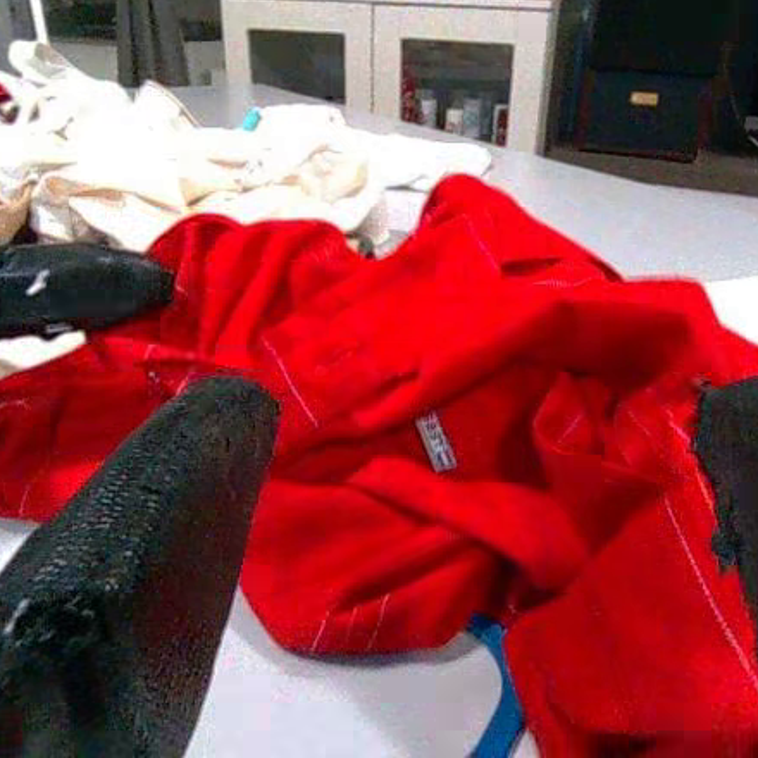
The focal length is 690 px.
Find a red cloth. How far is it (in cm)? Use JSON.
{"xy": [557, 369], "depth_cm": 19.0}
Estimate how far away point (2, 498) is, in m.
0.234
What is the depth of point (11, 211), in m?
0.372
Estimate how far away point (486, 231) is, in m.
0.224
